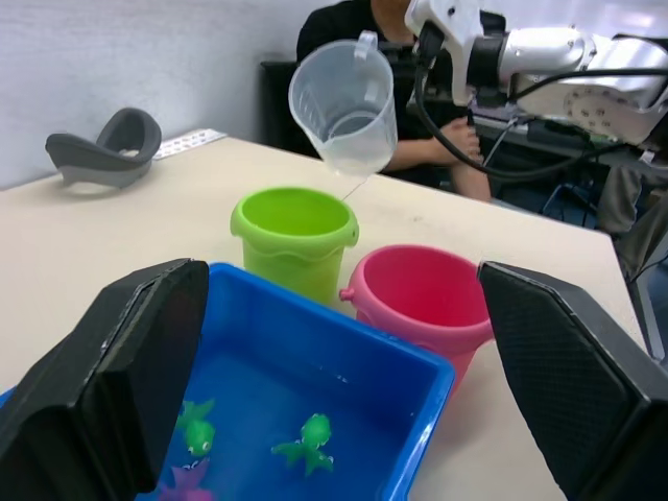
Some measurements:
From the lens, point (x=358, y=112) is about 418 millimetres away.
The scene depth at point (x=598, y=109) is 323 millimetres.
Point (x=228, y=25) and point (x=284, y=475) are 855 millimetres apart.
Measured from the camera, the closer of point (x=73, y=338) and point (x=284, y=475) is point (x=73, y=338).
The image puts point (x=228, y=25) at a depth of 833 millimetres.
